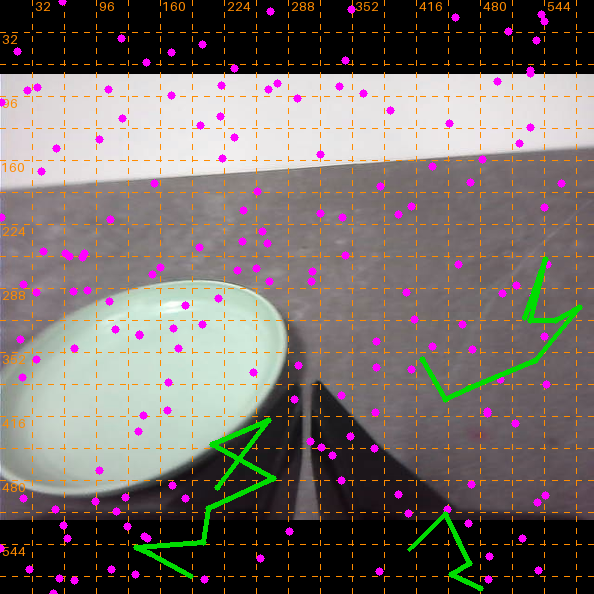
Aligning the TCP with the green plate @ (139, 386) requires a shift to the left.
